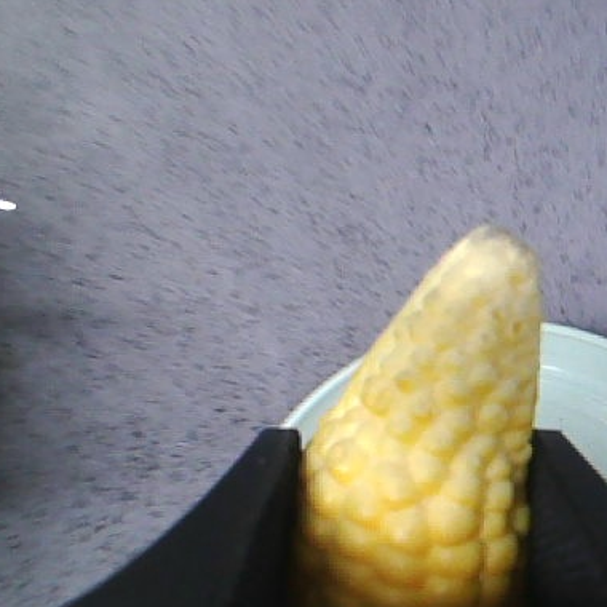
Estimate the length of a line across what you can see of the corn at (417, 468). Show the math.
Real size ≈ 3.1 cm
Opposite edges: (306, 451), (522, 484)
Size in the image = √((522 − 306)² + (484 − 451)²) = 219 px
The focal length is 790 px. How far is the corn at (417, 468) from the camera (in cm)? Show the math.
Distance from the camera = focal length × real size ÷ size in the image = 790 × 3.1 ÷ 219 = 11.2 cm
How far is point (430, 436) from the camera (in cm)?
10.7
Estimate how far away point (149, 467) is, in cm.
30.5
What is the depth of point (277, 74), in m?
0.378
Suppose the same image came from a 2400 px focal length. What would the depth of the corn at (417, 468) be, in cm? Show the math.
Distance from the camera = focal length × real size ÷ size in the image = 2400 × 3.1 ÷ 219 = 34.0 cm
